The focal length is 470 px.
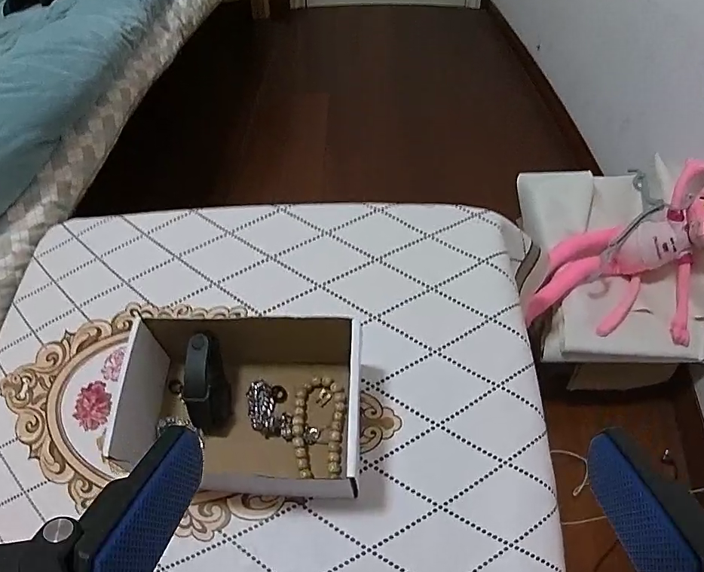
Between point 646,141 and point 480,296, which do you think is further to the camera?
point 646,141

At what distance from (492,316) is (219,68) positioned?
5.223 feet

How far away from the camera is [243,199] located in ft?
3.79

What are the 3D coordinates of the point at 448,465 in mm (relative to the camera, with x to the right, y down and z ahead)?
(72, 137, 330)

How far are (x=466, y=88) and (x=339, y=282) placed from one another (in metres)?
1.28

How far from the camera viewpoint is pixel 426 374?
377 millimetres

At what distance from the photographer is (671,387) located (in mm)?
763

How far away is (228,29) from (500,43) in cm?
120.7

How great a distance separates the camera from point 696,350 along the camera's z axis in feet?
2.05

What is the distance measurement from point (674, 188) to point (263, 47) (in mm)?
1582

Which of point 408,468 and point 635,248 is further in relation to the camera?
point 635,248

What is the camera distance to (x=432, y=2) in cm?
192.7

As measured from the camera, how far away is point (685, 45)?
2.038 feet

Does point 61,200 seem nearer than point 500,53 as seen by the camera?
Yes

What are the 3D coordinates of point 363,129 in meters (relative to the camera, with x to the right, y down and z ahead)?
(0.029, -0.459, 1.310)

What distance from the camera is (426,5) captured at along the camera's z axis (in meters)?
1.95

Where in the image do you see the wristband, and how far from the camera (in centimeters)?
[202,385], 32.7 centimeters

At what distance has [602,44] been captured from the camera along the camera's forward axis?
94.3 cm
